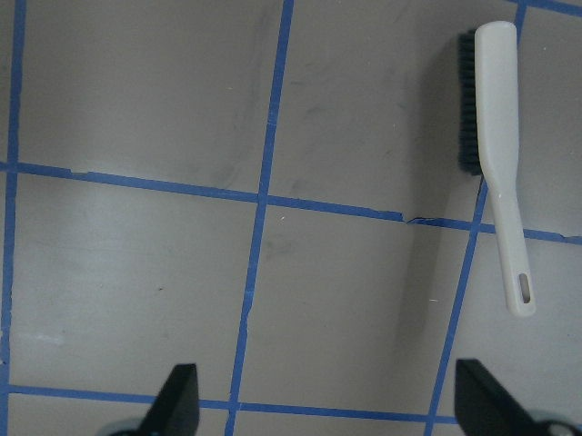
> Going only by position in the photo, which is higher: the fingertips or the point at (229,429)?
The fingertips are higher in the photo.
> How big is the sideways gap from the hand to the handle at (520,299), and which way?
20.0 cm right or so.
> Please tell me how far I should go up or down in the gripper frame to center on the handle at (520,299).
The gripper should go 3.9 cm down.
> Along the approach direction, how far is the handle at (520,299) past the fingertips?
Estimated 22.9 cm.
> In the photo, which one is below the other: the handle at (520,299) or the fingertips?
In the photo, the fingertips are below the handle at (520,299).
